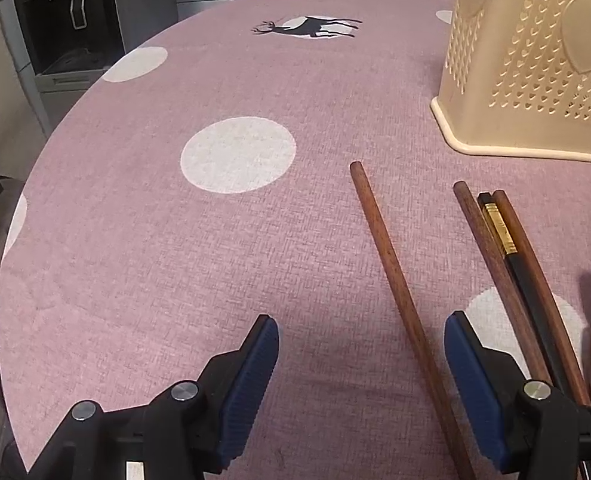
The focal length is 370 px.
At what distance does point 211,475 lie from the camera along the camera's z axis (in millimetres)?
112

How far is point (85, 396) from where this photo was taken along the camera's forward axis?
130 mm

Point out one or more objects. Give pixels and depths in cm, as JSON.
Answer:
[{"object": "pink dotted tablecloth", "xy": [217, 244], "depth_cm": 17.3}, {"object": "lone brown chopstick", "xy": [396, 279], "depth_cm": 15.4}, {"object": "cream perforated utensil holder", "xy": [551, 53], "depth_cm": 13.9}]

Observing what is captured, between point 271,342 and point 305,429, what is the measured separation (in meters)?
0.042

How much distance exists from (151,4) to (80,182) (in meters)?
0.730

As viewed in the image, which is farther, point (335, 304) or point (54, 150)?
point (54, 150)

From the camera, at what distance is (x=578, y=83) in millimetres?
150

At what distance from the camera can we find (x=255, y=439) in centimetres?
12.0

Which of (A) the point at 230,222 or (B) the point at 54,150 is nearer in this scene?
(A) the point at 230,222

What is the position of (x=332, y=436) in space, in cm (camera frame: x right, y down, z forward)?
(1.1, 7.1, 11.9)

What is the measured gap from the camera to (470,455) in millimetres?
108

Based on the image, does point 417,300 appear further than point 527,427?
Yes

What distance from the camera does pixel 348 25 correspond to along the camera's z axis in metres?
0.328

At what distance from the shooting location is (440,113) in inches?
8.76

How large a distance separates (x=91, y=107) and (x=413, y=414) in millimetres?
312

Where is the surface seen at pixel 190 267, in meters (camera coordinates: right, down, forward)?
(-0.049, 0.013, 0.166)

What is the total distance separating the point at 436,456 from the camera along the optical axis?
0.110m

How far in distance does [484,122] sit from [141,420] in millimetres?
215
